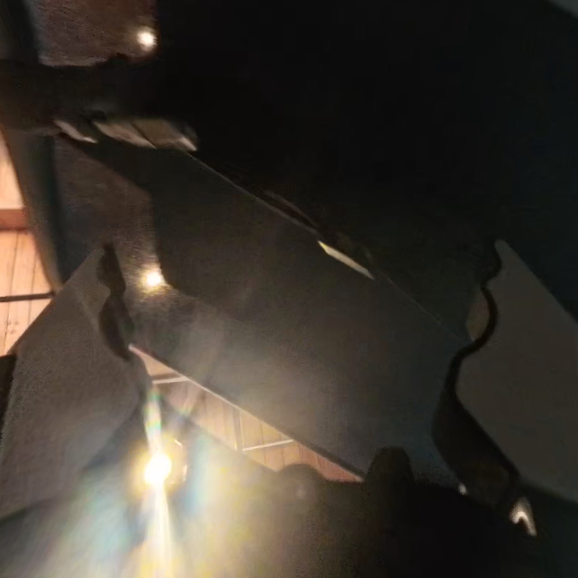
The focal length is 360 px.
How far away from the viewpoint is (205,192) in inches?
7.68

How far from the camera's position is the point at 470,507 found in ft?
0.17

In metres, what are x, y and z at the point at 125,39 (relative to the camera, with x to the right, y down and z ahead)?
(-0.069, -0.106, 0.146)

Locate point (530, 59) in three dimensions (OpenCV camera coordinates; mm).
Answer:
(73, -70, 101)

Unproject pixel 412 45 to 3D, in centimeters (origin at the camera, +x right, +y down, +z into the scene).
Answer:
(4.0, -8.1, 11.1)

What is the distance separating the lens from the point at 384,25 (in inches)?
4.33

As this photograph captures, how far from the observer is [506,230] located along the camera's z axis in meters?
0.15

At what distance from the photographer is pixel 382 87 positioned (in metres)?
0.12

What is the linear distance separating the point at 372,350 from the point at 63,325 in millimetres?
189

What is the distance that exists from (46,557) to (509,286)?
11.2 centimetres

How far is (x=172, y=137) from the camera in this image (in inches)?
6.42

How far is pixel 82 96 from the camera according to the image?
0.517 feet

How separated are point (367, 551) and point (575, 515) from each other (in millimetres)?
33

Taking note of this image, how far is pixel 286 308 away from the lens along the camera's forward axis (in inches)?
9.58

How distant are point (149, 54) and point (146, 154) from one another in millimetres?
54

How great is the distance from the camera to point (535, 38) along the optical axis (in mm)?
97
